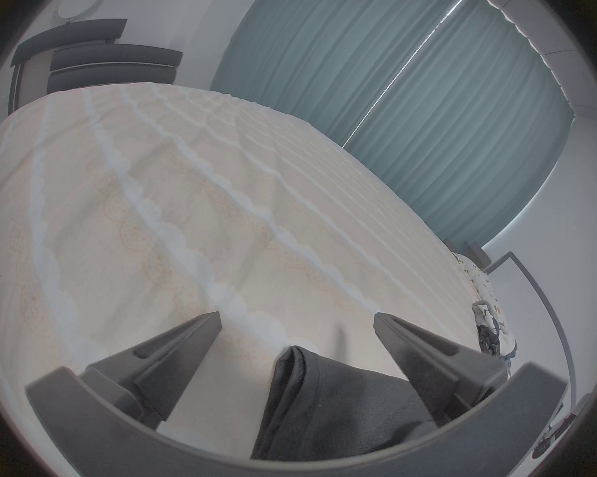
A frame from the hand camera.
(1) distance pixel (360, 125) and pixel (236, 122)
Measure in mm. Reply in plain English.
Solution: I get 1264 mm.
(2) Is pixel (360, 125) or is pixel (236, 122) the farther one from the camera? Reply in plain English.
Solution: That would be pixel (360, 125).
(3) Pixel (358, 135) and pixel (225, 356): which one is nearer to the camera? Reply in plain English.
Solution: Pixel (225, 356) sits closer.
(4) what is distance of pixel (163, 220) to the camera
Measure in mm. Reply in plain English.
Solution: Close to 96 mm.
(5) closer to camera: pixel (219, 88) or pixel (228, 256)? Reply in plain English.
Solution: I'd say pixel (228, 256).
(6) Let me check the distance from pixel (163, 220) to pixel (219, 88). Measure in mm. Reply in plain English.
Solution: About 2203 mm.
